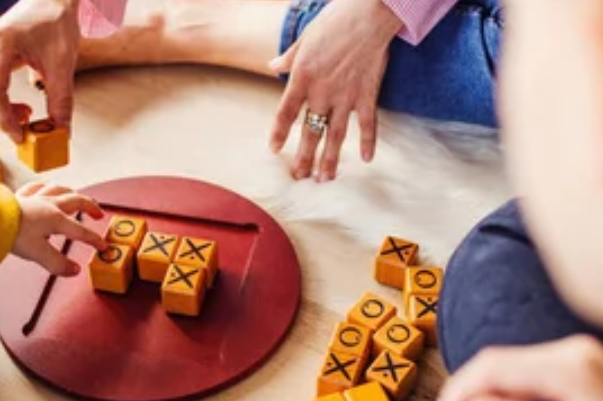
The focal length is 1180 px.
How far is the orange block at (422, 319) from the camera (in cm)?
112.8
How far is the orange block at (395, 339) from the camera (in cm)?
109.9
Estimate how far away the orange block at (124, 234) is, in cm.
114.5
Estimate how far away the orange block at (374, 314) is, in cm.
112.8
